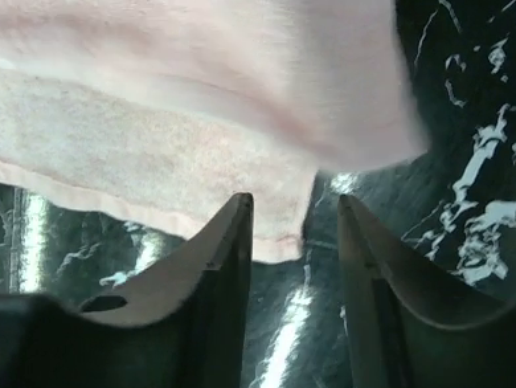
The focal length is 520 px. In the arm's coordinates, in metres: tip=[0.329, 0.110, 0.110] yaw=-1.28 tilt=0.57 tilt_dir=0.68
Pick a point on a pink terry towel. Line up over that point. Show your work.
Pink terry towel: pixel (134, 12)
Going straight down, the gripper lands at: (344, 114)
Gap right in the picture ≈ -0.100 m
Gap up in the picture ≈ 0.042 m
Picture right, in the arm's axes = (cos(yaw), sin(yaw)) = (cos(-1.28), sin(-1.28)) = (0.287, -0.958)
Picture up, in the arm's axes = (-sin(yaw), cos(yaw)) = (0.958, 0.287)
Move = gap right × picture right + gap up × picture up = -0.100 × (0.287, -0.958) + 0.042 × (0.958, 0.287) = (0.012, 0.108) m
Target = tip + move = (0.329, 0.110) + (0.012, 0.108) = (0.341, 0.218) m
Distance to move = √(0.012² + 0.108²) = 0.109 m
Lined up before moving (within 0.02 m)? 0.109 ≥ 0.02, so no
